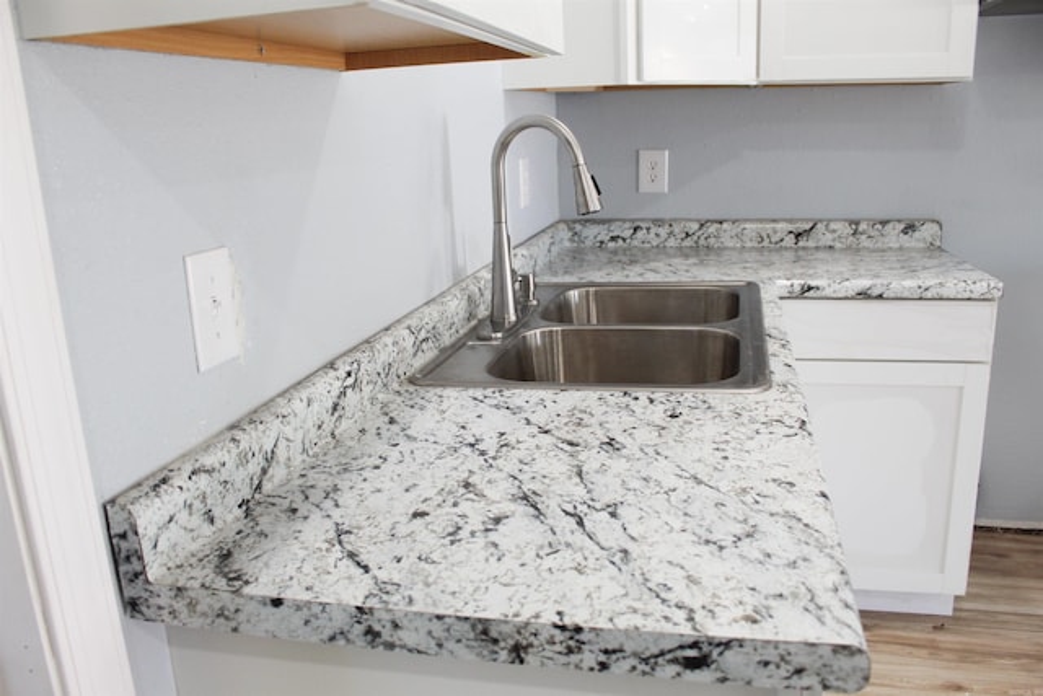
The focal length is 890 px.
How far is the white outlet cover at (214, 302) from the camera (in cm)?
85.6
